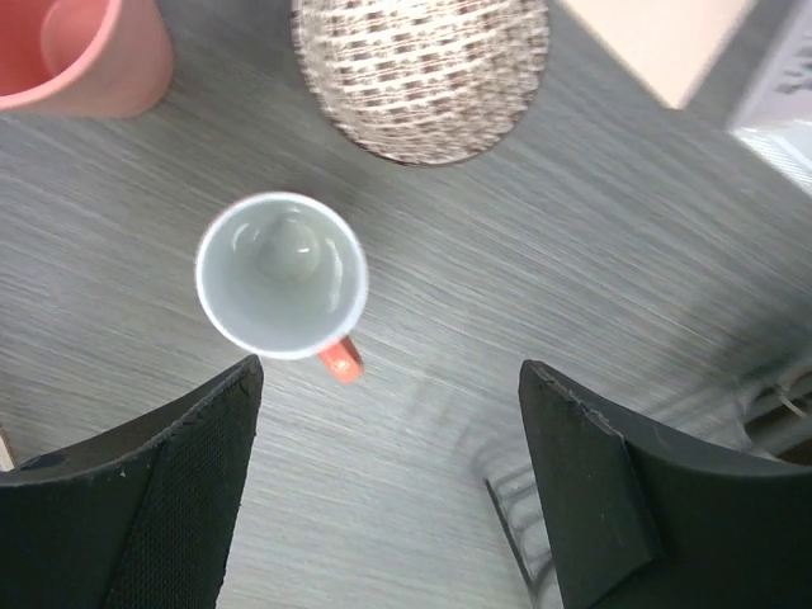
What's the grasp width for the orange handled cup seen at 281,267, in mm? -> 68 millimetres
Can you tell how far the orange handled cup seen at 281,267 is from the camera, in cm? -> 28.4 centimetres
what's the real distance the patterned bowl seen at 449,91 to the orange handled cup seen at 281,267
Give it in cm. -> 13.1 centimetres
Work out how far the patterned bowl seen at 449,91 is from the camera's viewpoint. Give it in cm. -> 23.6 centimetres
